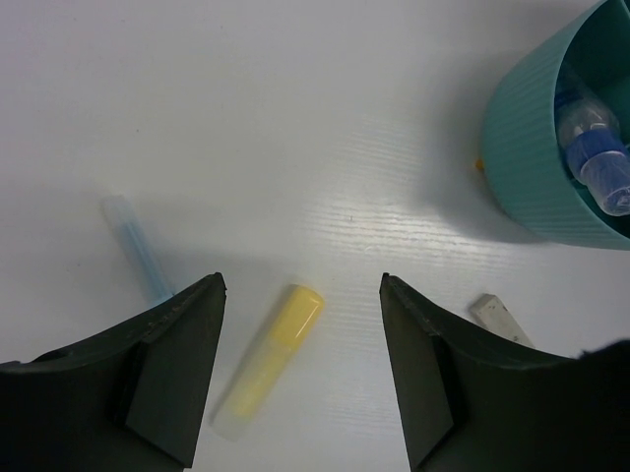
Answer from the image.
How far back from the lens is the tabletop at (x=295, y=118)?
27.8 centimetres
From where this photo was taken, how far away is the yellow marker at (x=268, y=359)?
26.4 centimetres
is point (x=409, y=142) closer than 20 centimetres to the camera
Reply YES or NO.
NO
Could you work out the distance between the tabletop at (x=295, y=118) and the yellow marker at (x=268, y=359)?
17.1 centimetres
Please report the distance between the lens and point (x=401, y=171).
28.6 centimetres
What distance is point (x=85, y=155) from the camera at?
26.2 centimetres
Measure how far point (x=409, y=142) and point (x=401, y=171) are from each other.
2.3 centimetres
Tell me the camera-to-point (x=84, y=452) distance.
6.6 centimetres
